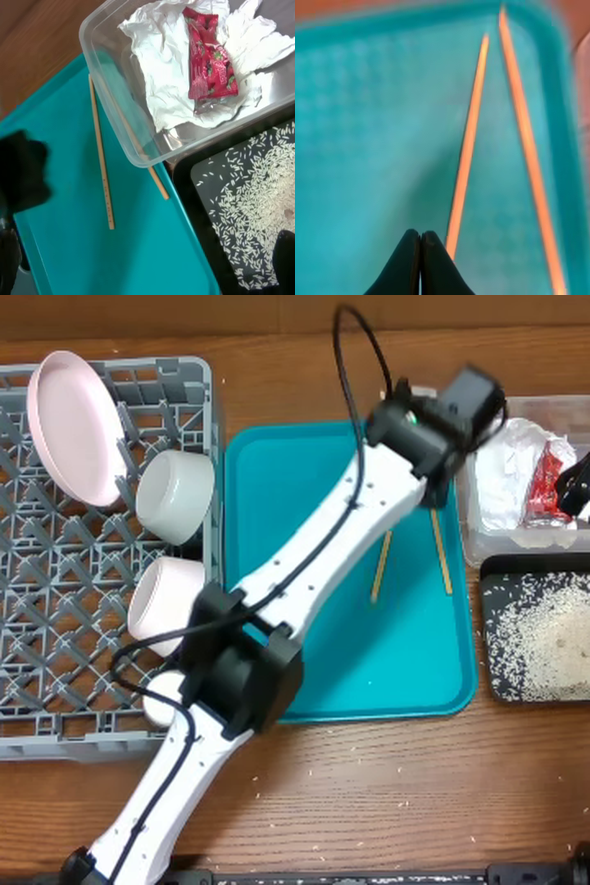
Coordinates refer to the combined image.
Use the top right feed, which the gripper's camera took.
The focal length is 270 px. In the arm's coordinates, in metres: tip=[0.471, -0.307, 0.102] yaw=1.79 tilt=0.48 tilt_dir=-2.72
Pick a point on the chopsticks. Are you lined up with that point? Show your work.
Chopsticks: at (465, 147)
Going straight down, the gripper lands at: (434, 197)
Error right in the image: about 0.022 m
Error up in the image: about 0.035 m
Image right, in the arm's axes = (cos(yaw), sin(yaw)) = (cos(1.79), sin(1.79)) = (-0.217, 0.976)
Image up, in the arm's axes = (-sin(yaw), cos(yaw)) = (-0.976, -0.217)
Move = error right * image right + error up * image up = 0.022 * (-0.217, 0.976) + 0.035 * (-0.976, -0.217) = (-0.039, 0.014) m
Goal = tip + move = (0.471, -0.307) + (-0.039, 0.014) = (0.432, -0.293) m
Distance to move = sqrt((-0.039)^2 + 0.014^2) = 0.041 m
Lined up (within 0.02 m)? 0.041 >= 0.02, so no
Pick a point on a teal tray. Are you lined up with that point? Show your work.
Teal tray: at (305, 164)
Going straight down, the gripper lands at: (434, 197)
Error right in the image: about -0.100 m
Error up in the image: about 0.022 m
Image right, in the arm's axes = (cos(yaw), sin(yaw)) = (cos(1.79), sin(1.79)) = (-0.217, 0.976)
Image up, in the arm's axes = (-sin(yaw), cos(yaw)) = (-0.976, -0.217)
Move = error right * image right + error up * image up = -0.100 * (-0.217, 0.976) + 0.022 * (-0.976, -0.217) = (0.000, -0.102) m
Goal = tip + move = (0.471, -0.307) + (0.000, -0.102) = (0.471, -0.409) m
Distance to move = sqrt(0.000^2 + (-0.102)^2) = 0.102 m
Lined up (within 0.02 m)? 0.102 >= 0.02, so no
